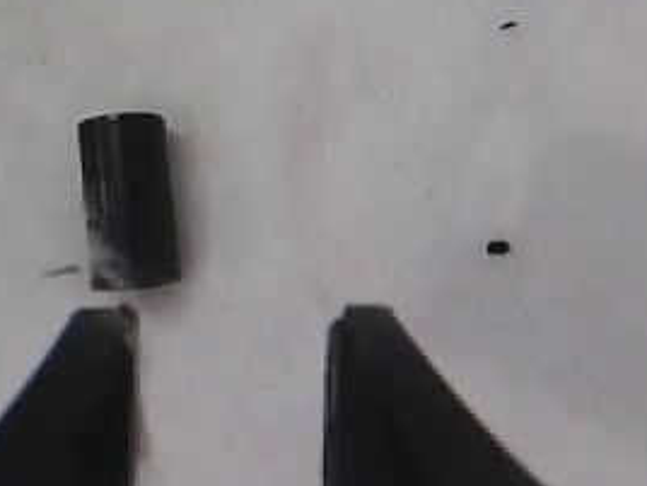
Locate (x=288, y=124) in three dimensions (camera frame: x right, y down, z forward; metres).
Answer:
(-0.007, -0.024, 0.244)

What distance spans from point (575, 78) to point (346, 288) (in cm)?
6.2

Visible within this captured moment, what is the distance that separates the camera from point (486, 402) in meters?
0.238

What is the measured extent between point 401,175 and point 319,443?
0.180ft

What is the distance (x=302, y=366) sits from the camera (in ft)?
0.791

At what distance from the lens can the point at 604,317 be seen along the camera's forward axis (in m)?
0.237

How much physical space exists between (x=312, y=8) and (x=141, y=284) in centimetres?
6.7

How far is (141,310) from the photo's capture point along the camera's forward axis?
24.4 cm

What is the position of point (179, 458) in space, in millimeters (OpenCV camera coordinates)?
(-29, 42, 242)

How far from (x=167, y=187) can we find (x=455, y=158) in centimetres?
5.8

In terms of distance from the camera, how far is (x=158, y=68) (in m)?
0.247

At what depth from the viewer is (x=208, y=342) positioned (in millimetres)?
243

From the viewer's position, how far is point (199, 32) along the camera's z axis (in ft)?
0.810

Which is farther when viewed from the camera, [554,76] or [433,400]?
[554,76]

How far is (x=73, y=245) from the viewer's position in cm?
24.7

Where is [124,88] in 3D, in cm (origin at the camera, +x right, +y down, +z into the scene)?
(-4.2, -3.2, 24.7)

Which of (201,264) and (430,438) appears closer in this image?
(430,438)

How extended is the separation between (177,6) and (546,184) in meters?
0.085

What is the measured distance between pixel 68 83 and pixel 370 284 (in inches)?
3.01

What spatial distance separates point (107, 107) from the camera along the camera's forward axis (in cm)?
24.8
